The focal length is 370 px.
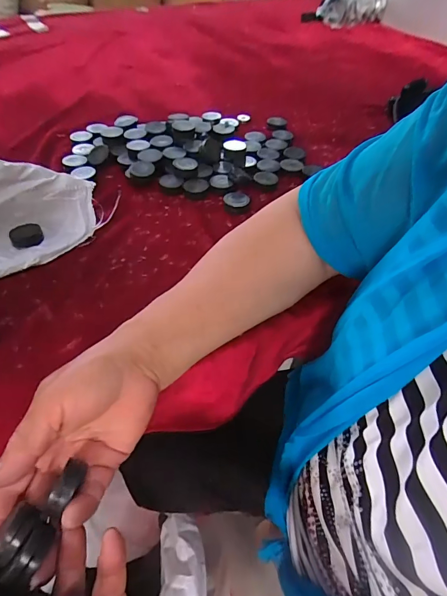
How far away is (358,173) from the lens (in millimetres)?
266

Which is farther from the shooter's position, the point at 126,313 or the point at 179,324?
the point at 126,313

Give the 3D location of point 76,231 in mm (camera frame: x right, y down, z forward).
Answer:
(-167, -75, 418)

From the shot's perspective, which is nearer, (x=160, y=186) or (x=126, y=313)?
(x=126, y=313)

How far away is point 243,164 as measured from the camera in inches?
20.46

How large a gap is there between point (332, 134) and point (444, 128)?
1.403 feet

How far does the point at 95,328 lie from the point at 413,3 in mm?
1398

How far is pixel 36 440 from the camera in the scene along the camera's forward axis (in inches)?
8.98

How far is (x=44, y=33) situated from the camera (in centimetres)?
86.2

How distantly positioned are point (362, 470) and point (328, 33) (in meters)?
1.117

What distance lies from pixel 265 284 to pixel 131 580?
25.72 inches

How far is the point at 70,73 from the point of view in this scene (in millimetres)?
766

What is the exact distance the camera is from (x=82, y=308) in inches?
14.12

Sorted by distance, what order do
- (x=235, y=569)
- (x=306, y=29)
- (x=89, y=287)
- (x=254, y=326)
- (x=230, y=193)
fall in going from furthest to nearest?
(x=306, y=29) → (x=235, y=569) → (x=230, y=193) → (x=89, y=287) → (x=254, y=326)

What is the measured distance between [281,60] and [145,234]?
2.236ft

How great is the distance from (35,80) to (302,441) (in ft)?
2.948

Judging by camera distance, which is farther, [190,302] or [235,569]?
[235,569]

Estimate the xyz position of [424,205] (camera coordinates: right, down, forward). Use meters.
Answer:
(0.127, -0.059, 0.233)

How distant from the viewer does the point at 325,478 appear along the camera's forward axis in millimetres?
288

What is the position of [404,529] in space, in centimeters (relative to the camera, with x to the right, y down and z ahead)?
(9.2, 11.7, 18.6)

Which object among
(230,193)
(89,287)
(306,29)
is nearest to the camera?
(89,287)

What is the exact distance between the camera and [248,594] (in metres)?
0.797

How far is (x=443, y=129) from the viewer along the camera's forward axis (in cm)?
21.3
